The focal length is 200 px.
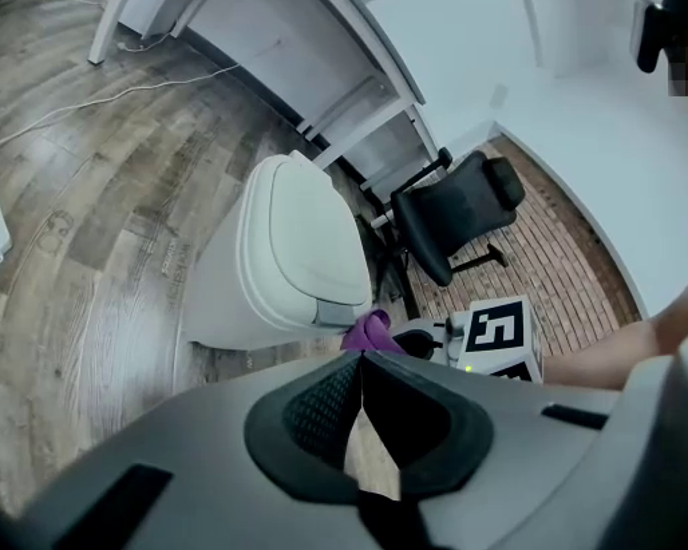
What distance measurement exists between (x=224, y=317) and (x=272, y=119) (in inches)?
54.36

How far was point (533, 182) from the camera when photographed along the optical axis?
1.040 m

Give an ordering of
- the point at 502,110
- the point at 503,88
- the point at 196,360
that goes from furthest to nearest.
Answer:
the point at 502,110 > the point at 503,88 > the point at 196,360

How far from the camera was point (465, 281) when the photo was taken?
1273 millimetres

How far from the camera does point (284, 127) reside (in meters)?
1.166

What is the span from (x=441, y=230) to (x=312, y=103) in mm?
1276

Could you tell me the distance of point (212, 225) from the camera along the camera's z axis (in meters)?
0.563

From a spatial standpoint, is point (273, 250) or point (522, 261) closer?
point (273, 250)

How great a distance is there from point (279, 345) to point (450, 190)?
1221 millimetres

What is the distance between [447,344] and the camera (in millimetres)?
204

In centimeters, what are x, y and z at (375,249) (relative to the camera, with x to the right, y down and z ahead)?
(19.1, -15.4, 121.3)

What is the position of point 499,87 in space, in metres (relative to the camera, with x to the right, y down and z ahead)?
(1.268, -1.509, 0.962)

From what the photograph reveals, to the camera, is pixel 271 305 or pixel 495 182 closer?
pixel 271 305

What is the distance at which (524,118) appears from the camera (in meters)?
1.013

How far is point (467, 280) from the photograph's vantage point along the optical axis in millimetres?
1261

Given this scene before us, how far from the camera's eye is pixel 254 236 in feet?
0.648

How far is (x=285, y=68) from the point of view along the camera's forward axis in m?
0.910

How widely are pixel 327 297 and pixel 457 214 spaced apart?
119.4 centimetres

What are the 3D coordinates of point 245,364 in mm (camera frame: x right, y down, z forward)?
(-261, 241, 501)

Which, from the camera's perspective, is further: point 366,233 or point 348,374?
point 366,233

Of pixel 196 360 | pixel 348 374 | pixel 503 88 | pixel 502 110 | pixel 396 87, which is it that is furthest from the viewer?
pixel 502 110

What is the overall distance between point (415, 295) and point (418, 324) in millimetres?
1326

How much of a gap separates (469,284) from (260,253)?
4.644 ft
